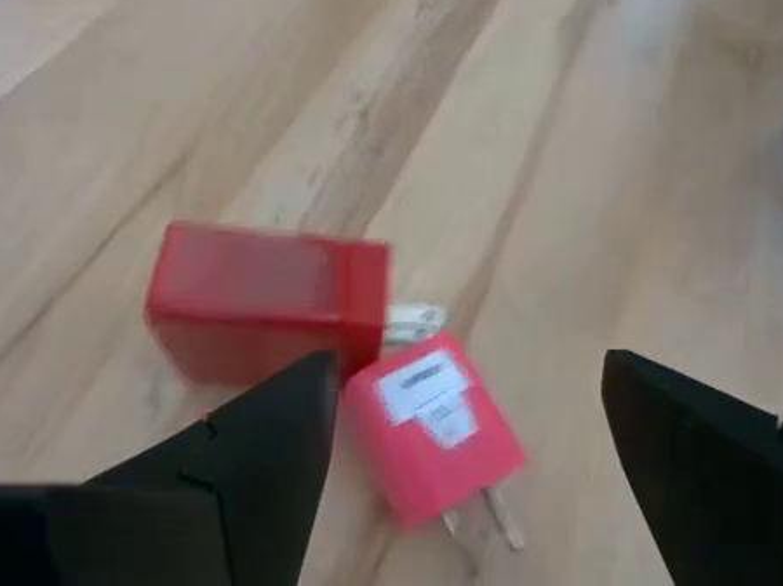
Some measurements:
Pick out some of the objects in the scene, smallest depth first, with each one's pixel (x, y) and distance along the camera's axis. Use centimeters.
- red rectangular block: [225, 305]; 12.6 cm
- pink block with label: [432, 435]; 12.9 cm

